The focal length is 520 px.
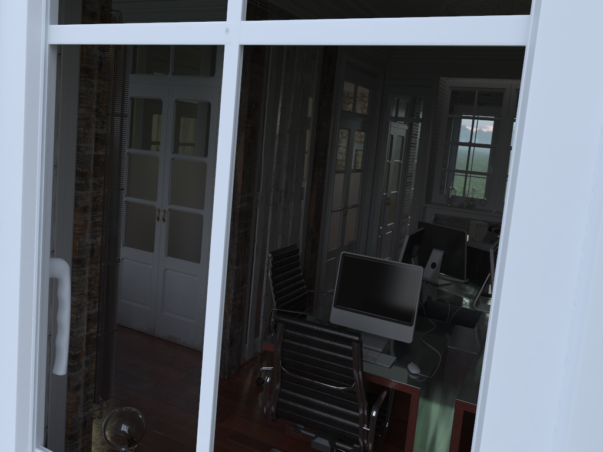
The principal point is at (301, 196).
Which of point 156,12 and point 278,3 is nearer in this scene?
point 278,3

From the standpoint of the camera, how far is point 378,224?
6.33 metres

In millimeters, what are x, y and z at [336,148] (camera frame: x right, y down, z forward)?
(344, -480, 5118)

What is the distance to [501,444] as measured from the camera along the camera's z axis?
40 cm

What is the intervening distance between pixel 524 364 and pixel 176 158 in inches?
165

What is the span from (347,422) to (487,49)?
441cm

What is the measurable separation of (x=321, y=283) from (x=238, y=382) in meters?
1.62

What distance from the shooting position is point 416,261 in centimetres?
401

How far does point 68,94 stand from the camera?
248 cm

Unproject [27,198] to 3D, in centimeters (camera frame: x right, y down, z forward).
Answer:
(-34, 0, 64)

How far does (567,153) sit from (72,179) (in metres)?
2.57

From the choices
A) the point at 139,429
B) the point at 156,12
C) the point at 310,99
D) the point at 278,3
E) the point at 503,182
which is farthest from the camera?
the point at 310,99

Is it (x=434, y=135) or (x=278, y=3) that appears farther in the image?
(x=434, y=135)

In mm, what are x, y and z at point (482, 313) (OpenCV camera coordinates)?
(1277, 822, 3676)

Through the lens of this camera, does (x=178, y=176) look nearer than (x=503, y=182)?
Yes

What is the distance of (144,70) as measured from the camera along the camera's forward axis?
175 inches

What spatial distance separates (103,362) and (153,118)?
88.2 inches

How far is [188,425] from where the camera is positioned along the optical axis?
327 centimetres

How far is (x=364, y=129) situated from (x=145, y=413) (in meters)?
3.79

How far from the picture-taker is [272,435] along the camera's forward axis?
10.6 ft

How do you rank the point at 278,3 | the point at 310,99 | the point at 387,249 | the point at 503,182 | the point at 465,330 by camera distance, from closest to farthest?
the point at 465,330
the point at 278,3
the point at 503,182
the point at 387,249
the point at 310,99

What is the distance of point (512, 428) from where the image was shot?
39 centimetres

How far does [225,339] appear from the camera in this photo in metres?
3.89
